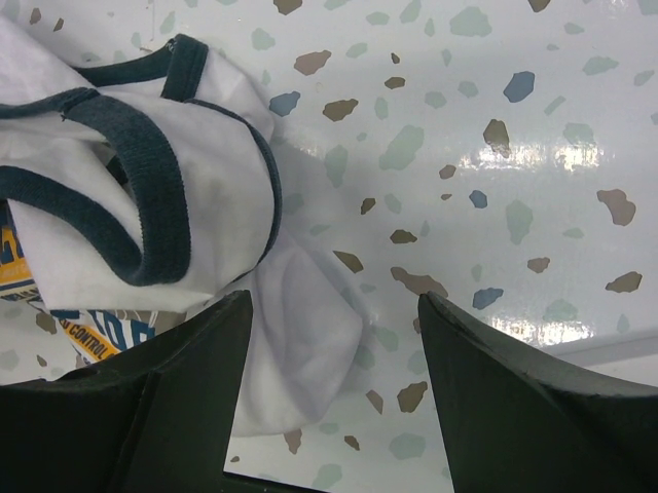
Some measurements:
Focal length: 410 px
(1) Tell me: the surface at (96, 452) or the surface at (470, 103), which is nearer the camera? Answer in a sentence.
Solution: The nearer one is the surface at (96, 452).
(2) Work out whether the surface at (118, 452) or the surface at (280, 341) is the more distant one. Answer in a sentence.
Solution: My answer is the surface at (280, 341).
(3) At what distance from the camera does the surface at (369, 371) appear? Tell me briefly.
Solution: 220 millimeters or so.
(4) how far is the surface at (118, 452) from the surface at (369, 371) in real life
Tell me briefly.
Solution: About 170 millimeters.
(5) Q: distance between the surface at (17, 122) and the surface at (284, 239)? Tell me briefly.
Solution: Somewhere around 130 millimeters.
